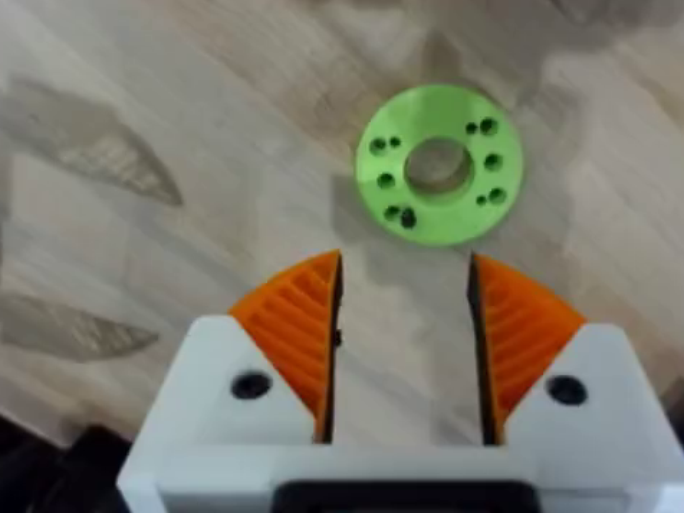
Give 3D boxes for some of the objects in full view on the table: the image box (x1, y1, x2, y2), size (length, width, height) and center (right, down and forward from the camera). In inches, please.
1. green round disc: [355, 85, 523, 246]; [3.3, 3.3, 0.9]; [2.1, -1.9, 11.0] in

